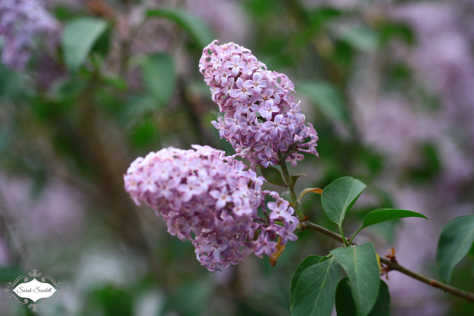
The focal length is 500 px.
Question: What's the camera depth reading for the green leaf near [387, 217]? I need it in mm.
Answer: 351 millimetres

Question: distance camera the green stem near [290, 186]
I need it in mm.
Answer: 365 millimetres

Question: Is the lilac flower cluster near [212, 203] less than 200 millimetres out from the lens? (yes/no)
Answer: no

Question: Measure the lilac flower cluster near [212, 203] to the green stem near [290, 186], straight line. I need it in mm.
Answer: 72 millimetres

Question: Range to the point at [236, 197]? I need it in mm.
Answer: 321 millimetres

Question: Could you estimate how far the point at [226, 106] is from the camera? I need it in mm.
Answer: 357 millimetres

